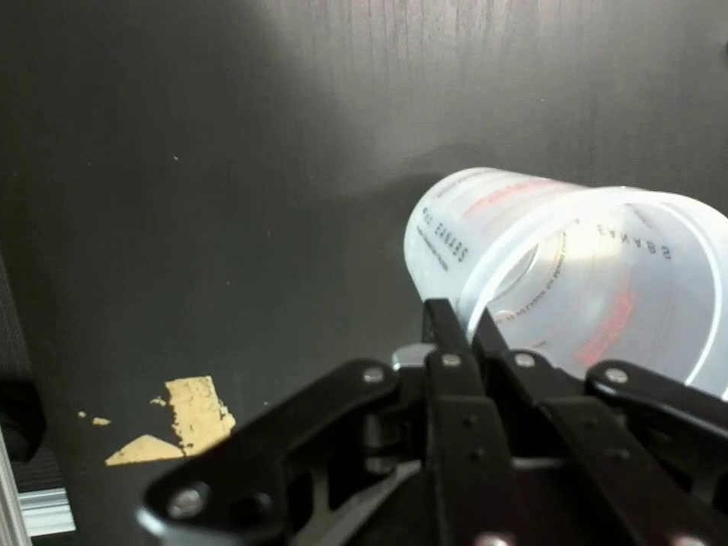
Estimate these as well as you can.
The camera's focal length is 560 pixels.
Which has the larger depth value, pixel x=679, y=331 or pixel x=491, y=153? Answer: Pixel x=491, y=153
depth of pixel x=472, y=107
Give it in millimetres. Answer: 282 millimetres
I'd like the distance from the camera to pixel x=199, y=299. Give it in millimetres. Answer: 290 millimetres
